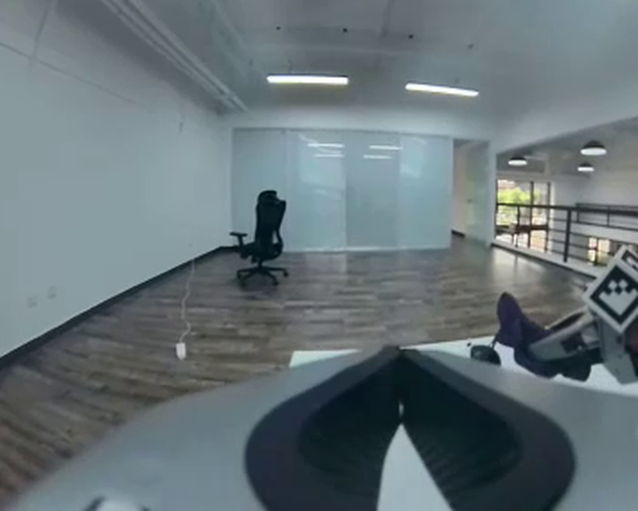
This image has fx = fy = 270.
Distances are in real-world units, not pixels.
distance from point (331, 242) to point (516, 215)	331.5 cm.
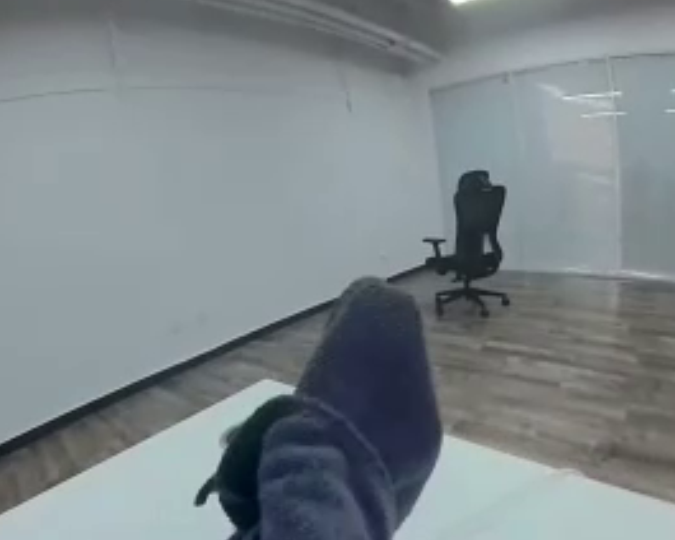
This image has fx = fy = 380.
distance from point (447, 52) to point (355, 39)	129.1 cm.
